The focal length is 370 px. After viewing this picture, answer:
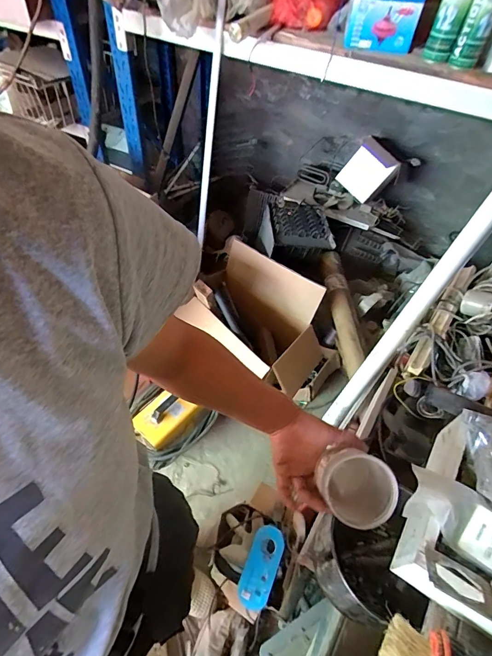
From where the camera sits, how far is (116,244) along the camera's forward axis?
0.18 meters

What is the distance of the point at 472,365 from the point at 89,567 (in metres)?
0.87

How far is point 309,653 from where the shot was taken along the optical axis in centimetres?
90.3

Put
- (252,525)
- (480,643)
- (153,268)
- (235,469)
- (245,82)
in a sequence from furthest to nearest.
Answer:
(245,82) → (235,469) → (252,525) → (480,643) → (153,268)

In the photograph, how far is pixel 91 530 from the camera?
203 mm

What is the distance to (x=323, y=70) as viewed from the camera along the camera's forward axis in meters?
0.99

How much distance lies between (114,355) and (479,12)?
3.788ft

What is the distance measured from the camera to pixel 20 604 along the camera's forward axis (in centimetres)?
17.7

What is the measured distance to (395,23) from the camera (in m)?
0.92

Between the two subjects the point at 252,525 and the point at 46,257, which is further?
the point at 252,525

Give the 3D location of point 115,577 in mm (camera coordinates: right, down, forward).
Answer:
(-97, 185, 266)

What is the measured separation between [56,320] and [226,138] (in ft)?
6.70

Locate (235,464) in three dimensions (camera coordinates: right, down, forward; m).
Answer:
(-0.041, 0.497, 1.332)

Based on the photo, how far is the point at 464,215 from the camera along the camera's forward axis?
1.60 m

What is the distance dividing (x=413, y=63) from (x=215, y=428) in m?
1.26

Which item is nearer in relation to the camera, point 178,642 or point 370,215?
point 178,642

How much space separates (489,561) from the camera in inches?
13.13

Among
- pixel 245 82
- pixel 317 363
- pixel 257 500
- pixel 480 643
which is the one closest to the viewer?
pixel 480 643

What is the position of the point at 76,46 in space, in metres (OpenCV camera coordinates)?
(-0.613, -1.015, 1.306)

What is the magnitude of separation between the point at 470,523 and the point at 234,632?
0.93m

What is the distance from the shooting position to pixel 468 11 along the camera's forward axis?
84.5 centimetres

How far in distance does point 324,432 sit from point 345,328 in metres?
0.97

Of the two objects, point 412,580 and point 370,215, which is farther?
point 370,215
